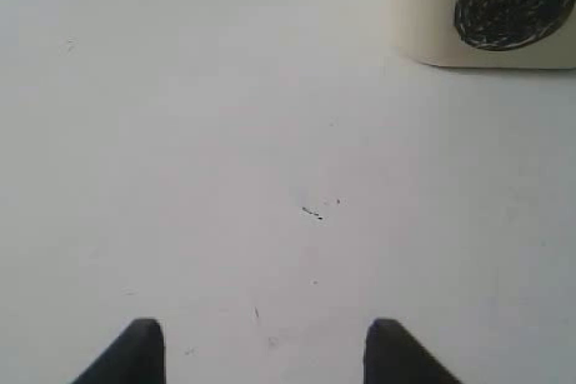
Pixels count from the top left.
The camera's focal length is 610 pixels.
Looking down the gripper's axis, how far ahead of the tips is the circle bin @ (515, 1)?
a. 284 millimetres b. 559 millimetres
a
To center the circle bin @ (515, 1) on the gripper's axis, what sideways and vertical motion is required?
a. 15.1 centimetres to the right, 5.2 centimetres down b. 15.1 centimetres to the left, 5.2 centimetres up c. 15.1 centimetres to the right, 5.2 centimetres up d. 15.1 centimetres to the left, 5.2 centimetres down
c
